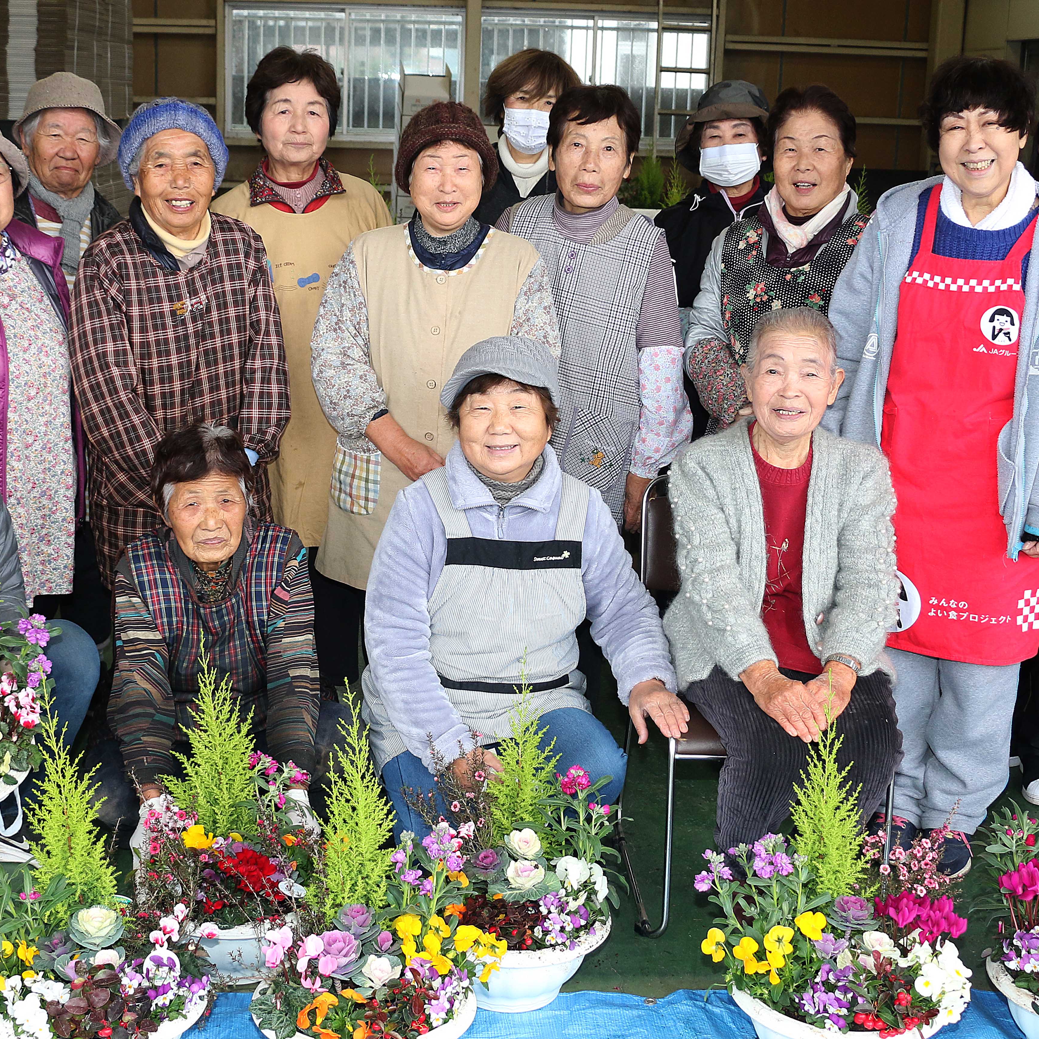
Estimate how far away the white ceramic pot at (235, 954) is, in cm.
235.5
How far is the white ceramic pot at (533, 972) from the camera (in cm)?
235.2
